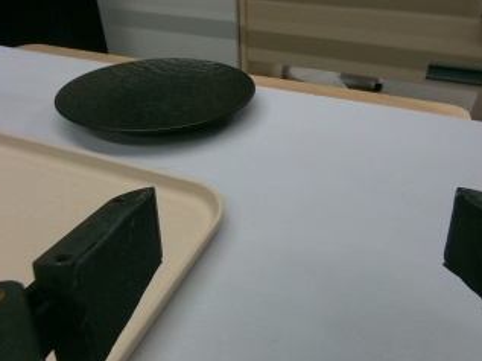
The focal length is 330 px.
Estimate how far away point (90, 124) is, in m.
0.309
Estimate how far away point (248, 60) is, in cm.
149.8
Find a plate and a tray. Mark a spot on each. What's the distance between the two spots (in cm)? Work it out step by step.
Plate: at (160, 95), depth ≈ 39.3 cm
Tray: at (31, 186), depth ≈ 25.0 cm
Offset in the image plane ≈ 11.7 cm
Depth offset = 39.3 - 25.0 = 14.3 cm
Distance = sqrt(offset in the image plane^2 + depth offset^2) = sqrt(11.7^2 + 14.3^2) = 18.5 cm
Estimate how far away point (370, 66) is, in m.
1.346
